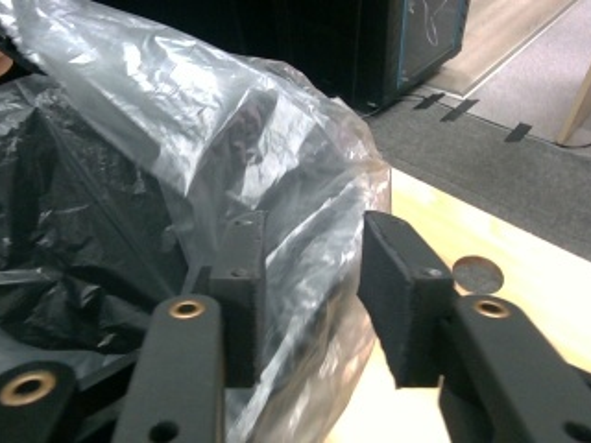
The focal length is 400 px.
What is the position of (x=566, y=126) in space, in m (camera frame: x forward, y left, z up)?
(1.481, -0.982, 0.346)

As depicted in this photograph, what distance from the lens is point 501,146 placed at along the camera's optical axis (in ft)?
5.04

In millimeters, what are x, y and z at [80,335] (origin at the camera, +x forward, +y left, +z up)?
(255, 140, -74)

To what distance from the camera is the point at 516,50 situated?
2.00 meters

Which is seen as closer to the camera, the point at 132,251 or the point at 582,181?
the point at 132,251

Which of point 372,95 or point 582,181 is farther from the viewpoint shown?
point 372,95

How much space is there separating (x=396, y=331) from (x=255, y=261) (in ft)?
0.10

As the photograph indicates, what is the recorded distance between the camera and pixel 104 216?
0.25m

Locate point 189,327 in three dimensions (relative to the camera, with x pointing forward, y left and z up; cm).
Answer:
(6.3, 1.7, -1.7)

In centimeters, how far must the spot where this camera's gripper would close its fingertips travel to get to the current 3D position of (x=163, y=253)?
16.8

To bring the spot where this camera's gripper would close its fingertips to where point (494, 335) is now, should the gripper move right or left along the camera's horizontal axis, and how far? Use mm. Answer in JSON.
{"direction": "right", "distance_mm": 26}

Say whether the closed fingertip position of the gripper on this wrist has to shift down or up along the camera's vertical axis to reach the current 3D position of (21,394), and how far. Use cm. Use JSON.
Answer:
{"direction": "down", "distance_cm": 1.7}

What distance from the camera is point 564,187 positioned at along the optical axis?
136.8 centimetres

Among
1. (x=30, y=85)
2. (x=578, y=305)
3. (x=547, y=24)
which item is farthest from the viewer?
(x=547, y=24)

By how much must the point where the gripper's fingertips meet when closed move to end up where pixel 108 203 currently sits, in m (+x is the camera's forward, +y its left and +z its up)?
(0.133, 0.122, 0.017)

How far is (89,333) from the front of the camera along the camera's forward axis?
0.26 m

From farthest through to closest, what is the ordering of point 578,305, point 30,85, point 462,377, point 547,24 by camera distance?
point 547,24 > point 578,305 > point 30,85 > point 462,377

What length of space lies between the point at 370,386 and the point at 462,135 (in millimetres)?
1468

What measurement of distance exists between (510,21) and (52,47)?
2.60 m

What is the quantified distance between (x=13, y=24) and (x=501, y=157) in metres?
1.59

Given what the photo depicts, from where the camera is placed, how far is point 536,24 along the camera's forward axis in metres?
2.17

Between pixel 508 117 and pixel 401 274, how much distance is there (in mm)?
1842

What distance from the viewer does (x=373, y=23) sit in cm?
142.9

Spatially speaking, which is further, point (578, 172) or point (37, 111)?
point (578, 172)

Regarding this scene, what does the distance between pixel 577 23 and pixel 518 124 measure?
1.01 metres

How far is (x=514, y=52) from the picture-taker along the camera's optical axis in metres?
2.00

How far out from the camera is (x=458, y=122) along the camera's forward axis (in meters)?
1.66
